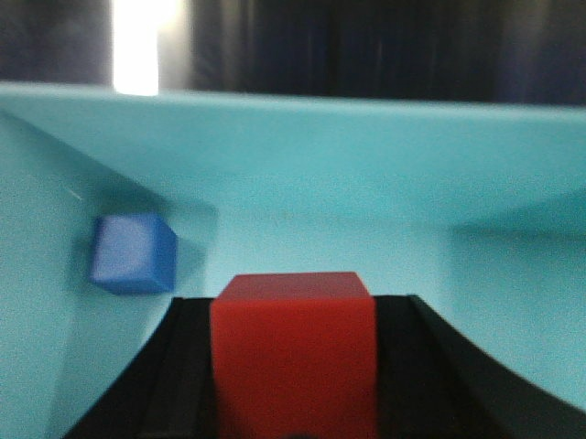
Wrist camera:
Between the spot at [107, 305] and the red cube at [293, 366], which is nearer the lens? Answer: The red cube at [293, 366].
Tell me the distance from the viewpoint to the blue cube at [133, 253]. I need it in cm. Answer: Around 22.7 cm.
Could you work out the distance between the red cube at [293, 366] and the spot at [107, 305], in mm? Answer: It's about 197 mm.
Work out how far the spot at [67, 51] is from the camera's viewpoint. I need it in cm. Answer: Maybe 32.1 cm.
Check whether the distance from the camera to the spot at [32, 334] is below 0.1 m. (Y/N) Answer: N
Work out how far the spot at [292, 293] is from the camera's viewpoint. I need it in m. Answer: I'd say 0.092 m.
